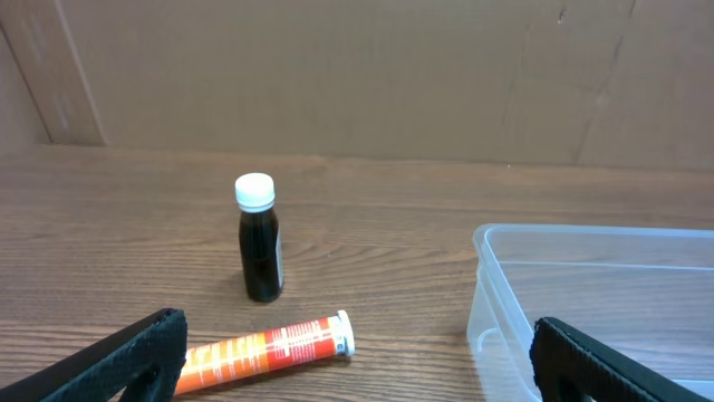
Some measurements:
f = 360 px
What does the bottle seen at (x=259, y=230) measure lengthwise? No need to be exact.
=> Estimated 12 cm.
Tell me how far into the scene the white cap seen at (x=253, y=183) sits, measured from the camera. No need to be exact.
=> Its depth is about 29 cm.
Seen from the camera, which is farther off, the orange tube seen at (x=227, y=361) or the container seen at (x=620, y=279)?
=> The container is further.
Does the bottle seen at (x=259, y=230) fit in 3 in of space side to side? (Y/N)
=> Y
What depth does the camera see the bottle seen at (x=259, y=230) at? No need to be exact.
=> The bottle seen at (x=259, y=230) sits about 29 cm away.
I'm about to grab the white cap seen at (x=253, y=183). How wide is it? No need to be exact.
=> I'd put it at 3 cm.
